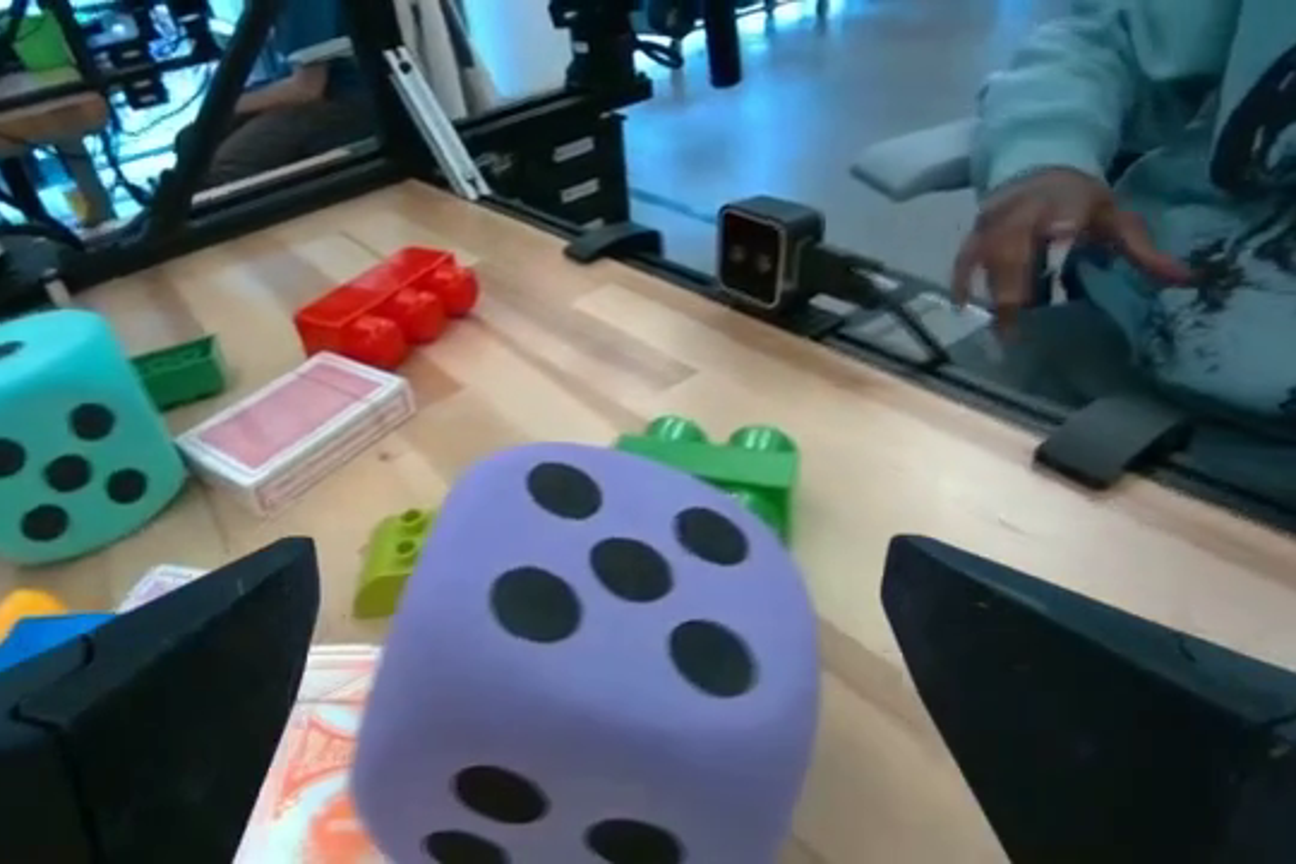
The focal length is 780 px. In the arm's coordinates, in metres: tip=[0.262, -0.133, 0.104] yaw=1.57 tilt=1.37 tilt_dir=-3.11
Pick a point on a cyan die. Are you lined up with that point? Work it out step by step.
Cyan die: pixel (34, 423)
Spot straight below the gripper: (640, 727)
Offset right in the image ≈ -0.215 m
Offset up in the image ≈ 0.171 m
Image right, in the arm's axes = (cos(yaw), sin(yaw)) = (cos(1.57), sin(1.57)) = (0.001, 1.000)
Image up, in the arm's axes = (-sin(yaw), cos(yaw)) = (-1.000, 0.001)
Move = offset right × image right + offset up × image up = -0.215 × (0.001, 1.000) + 0.171 × (-1.000, 0.001) = (-0.171, -0.215) m
Target = tip + move = (0.262, -0.133) + (-0.171, -0.215) = (0.091, -0.348) m
Distance to move = √((-0.171)² + (-0.215)²) = 0.275 m
Lined up (within 0.02 m)? 0.275 ≥ 0.02, so no
